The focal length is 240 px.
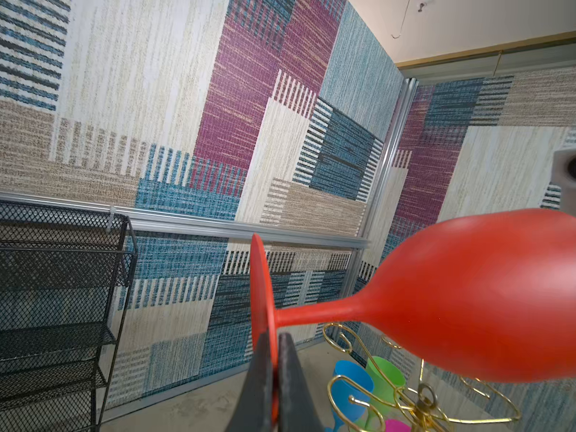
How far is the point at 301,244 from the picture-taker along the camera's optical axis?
764 mm

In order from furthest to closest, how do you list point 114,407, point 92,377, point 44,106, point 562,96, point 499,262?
point 562,96 > point 114,407 > point 92,377 > point 44,106 > point 499,262

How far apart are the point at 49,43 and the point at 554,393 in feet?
3.72

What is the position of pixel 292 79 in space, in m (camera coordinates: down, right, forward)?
(-0.296, 0.008, 0.550)

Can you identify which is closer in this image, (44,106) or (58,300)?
(44,106)

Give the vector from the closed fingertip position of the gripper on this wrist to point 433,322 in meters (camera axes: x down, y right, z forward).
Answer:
(-0.006, 0.068, 0.013)

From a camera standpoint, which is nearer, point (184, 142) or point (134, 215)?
point (134, 215)

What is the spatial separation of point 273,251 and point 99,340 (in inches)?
16.39

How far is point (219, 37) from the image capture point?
1.389ft

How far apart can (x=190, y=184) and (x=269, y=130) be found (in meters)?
0.21

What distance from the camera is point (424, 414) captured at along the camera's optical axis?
26.6 cm

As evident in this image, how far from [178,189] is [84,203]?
0.15 metres

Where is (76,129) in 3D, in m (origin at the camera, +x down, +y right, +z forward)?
(-0.121, -0.316, 0.340)

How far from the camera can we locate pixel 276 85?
0.53 meters

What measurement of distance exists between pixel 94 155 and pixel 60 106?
0.235 ft

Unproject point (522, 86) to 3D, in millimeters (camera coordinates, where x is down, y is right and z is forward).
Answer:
(-321, 618, 664)

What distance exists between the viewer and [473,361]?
10.8 cm

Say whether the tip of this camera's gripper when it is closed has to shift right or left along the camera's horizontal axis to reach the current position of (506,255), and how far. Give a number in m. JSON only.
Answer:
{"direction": "right", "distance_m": 0.097}

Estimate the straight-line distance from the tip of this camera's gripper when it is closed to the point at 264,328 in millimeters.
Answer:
8

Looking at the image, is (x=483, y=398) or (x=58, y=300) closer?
(x=58, y=300)

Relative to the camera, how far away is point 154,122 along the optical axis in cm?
40.2

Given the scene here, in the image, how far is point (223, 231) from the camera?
0.51 meters

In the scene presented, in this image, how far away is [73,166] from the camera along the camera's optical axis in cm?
35.2

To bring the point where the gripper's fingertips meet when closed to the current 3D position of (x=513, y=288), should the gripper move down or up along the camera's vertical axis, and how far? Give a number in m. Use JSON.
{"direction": "up", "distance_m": 0.022}

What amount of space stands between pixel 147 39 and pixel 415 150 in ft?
2.69

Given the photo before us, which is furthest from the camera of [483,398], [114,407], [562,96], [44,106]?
[483,398]

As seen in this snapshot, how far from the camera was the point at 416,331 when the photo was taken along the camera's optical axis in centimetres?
11.3
